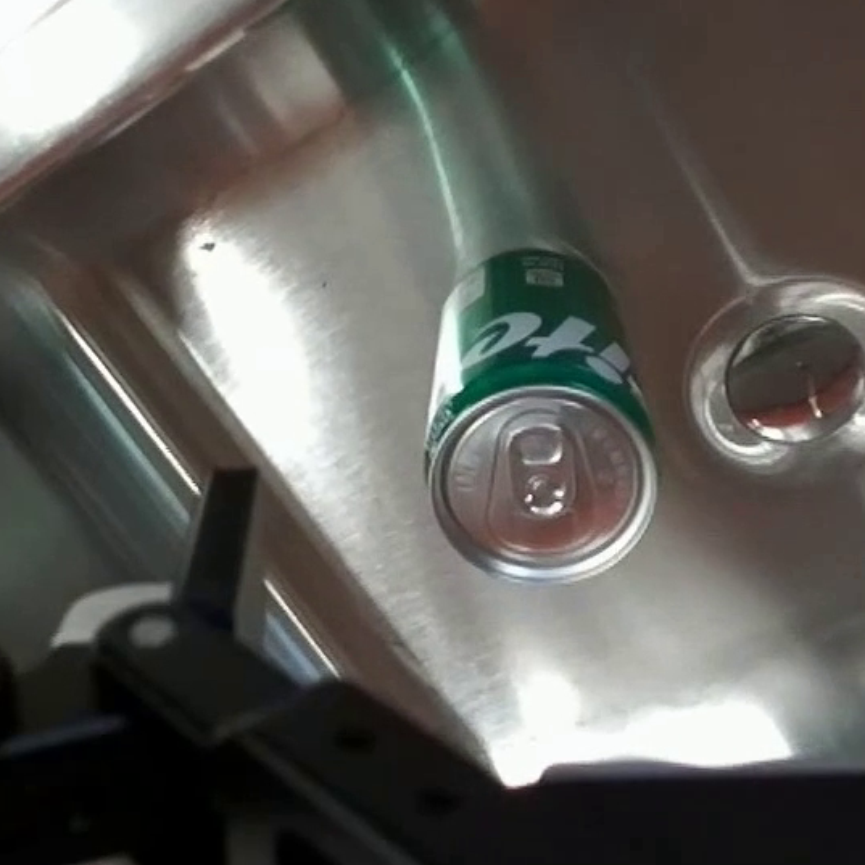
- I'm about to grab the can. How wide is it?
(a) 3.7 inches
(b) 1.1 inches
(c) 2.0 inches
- c
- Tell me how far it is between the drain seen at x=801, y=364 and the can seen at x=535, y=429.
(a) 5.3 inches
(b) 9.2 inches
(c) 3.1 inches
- a
